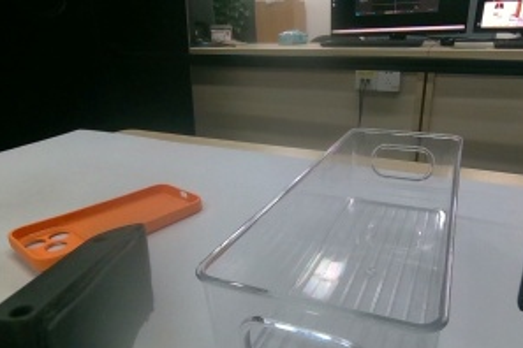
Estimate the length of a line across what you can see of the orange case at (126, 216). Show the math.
Physical size ≈ 15.5 cm
Opposite edges: (20, 252), (194, 194)
Size in the image = sqrt((194 - 20)^2 + (252 - 194)^2) = 183 px
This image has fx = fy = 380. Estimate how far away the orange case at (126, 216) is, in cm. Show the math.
Distance = focal length * physical size / size in the image = 380 * 15.5 / 183 = 32.2 cm
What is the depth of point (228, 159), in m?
0.523
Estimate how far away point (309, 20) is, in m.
2.887
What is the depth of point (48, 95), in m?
1.279
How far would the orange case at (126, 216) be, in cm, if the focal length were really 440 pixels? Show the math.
Distance = focal length * physical size / size in the image = 440 * 15.5 / 183 = 37.3 cm
